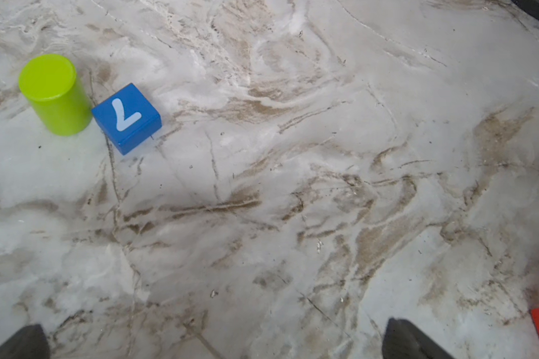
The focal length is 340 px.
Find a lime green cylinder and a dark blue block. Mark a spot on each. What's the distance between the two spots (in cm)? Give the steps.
Lime green cylinder: at (50, 86), depth ~ 18.2 cm
Dark blue block: at (128, 117), depth ~ 20.3 cm
Gap across the image ~ 3.8 cm
Depth gap = 20.3 - 18.2 = 2.1 cm
Total distance = sqrt(gap across the image**2 + depth gap**2) = sqrt(3.8**2 + 2.1**2) = 4.3 cm
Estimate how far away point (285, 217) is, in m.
0.200
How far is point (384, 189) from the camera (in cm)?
21.1
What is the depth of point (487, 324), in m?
0.183
